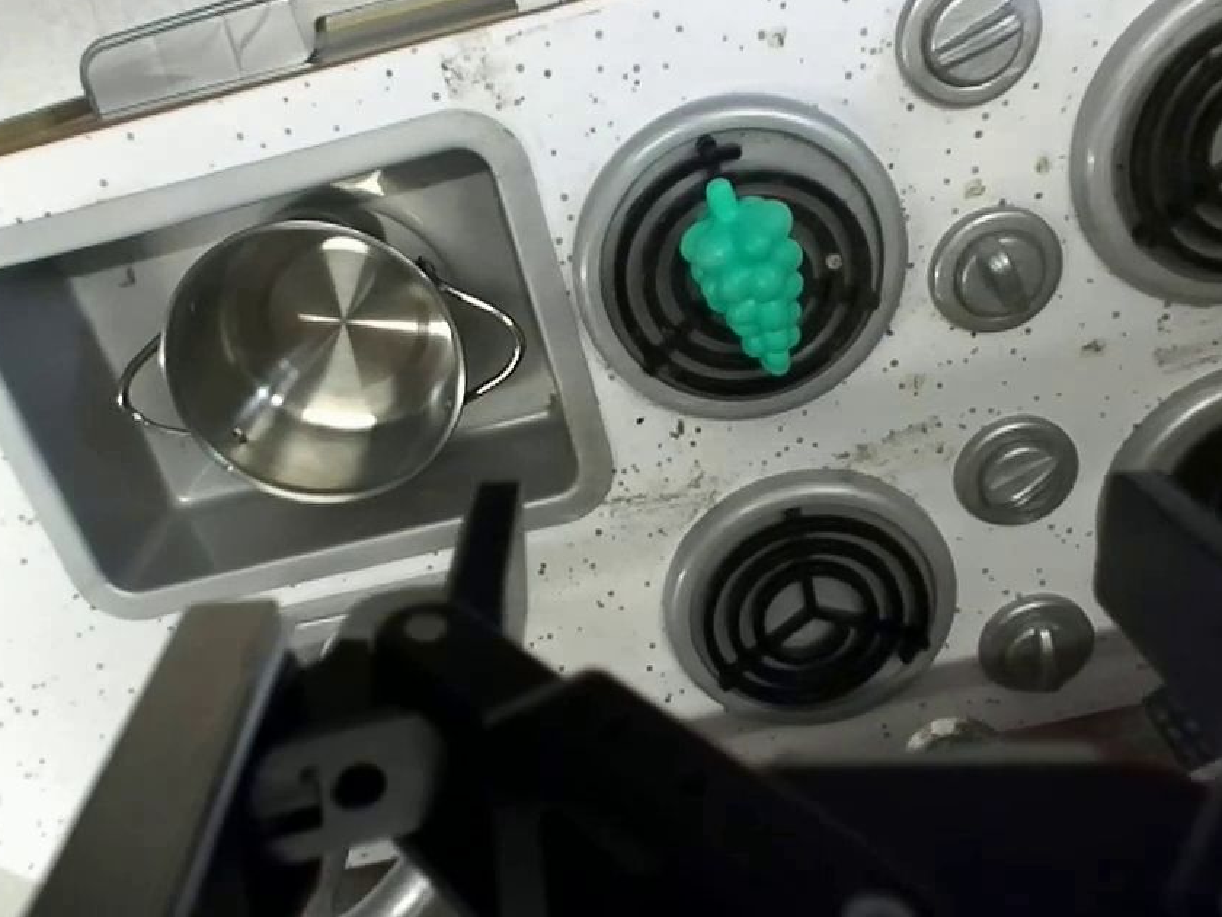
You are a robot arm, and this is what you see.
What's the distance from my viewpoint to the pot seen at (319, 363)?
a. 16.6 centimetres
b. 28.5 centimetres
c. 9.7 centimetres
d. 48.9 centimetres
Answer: d.
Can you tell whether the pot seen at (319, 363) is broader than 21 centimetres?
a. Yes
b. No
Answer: b.
